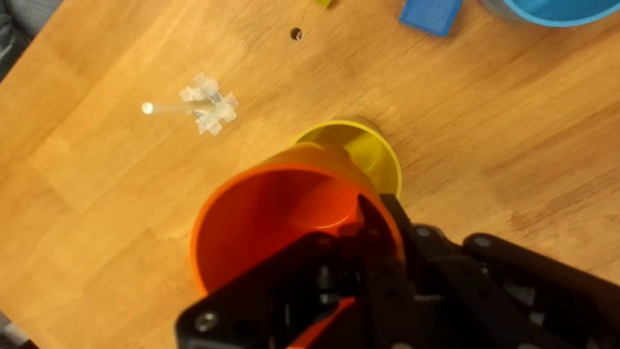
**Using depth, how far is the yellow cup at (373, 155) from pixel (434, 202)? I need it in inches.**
2.7

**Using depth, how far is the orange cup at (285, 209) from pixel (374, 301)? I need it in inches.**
5.2

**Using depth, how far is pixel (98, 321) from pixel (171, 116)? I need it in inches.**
11.4

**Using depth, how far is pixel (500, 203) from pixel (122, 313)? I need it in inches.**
16.8

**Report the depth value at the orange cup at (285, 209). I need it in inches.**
8.4

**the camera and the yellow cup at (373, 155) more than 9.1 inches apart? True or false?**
True.

